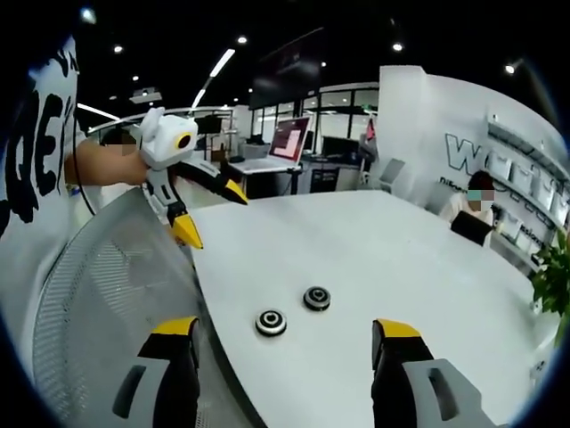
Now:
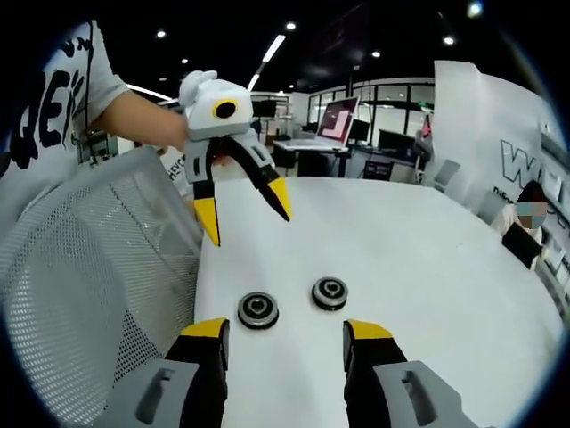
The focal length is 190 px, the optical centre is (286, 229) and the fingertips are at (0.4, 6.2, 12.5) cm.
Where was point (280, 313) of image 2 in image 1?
[287, 320]
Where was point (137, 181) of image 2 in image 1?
[135, 225]
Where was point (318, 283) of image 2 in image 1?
[307, 292]
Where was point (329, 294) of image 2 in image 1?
[317, 299]
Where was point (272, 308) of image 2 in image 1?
[281, 319]
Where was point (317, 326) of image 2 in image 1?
[314, 324]
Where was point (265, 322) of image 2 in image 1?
[279, 330]
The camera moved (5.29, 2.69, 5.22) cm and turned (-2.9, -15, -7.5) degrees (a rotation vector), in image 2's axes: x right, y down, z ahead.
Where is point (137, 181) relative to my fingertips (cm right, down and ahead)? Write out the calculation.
In image 1: (135, 225)
Lens distortion: too large to triangulate
Depth by eye ≈ 19.1 cm
Right of the camera ≈ -20.1 cm
Down from the camera ≈ -6.4 cm
From the fingertips = (right, down, depth) − fingertips = (-20.1, -6.4, 19.1) − (0.4, 6.2, 12.5) = (-20.5, -12.6, 6.6) cm
Would closing now pinch that exact spot? no
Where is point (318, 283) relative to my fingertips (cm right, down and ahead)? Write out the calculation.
In image 1: (307, 292)
Lens distortion: small
Corrected for the turn = (307, 292) rotated by (2.9, 15, 7.5) degrees = (351, 291)
Shift in x = 351 − 318 = 33 px
Pixels from centre = 351 − 286 = 65 px
Depth = (focal length × move right − pixels from centre × move ahead) / shift = (190 × 5.29 − 65 × 5.22) / 33 = (1005.1 − 339.3) / 33 = 665.8 / 33 = 20.2 cm
Right of the camera ≈ 3.5 cm
Down from the camera ≈ 6.1 cm
From the fingertips = (right, down, depth) − fingertips = (3.5, 6.1, 20.2) − (0.4, 6.2, 12.5) = (3.1, -0.1, 7.7) cm
Would closing now pinch that exact spot? no
